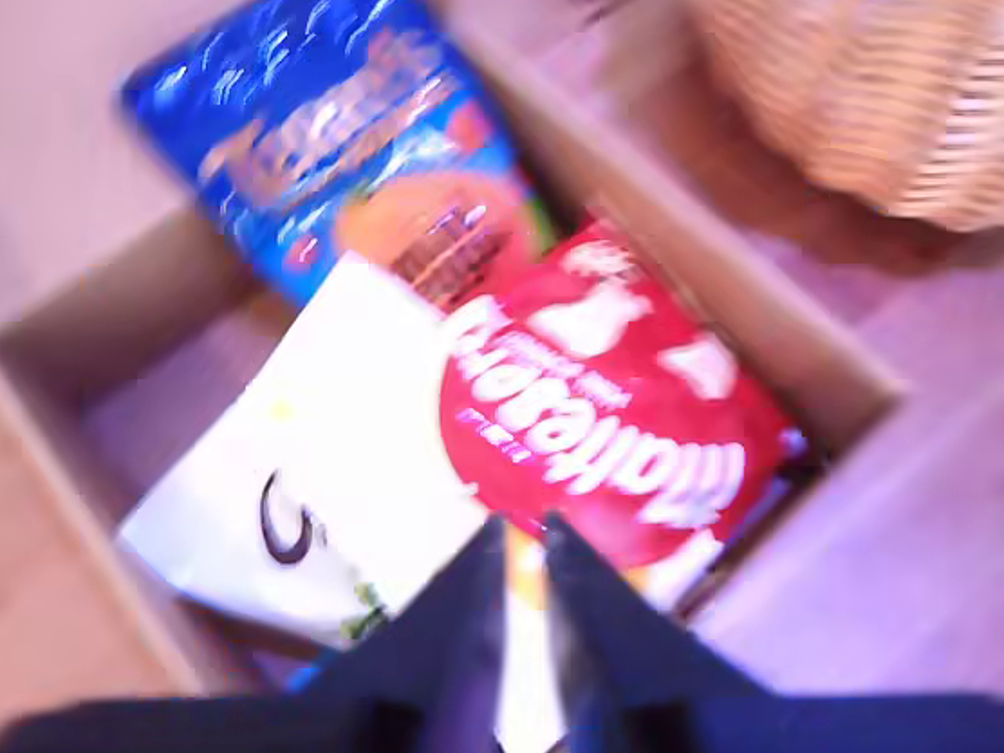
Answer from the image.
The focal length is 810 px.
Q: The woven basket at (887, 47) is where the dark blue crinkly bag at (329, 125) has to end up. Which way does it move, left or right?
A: right
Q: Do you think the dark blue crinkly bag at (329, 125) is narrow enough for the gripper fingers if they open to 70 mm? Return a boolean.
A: False
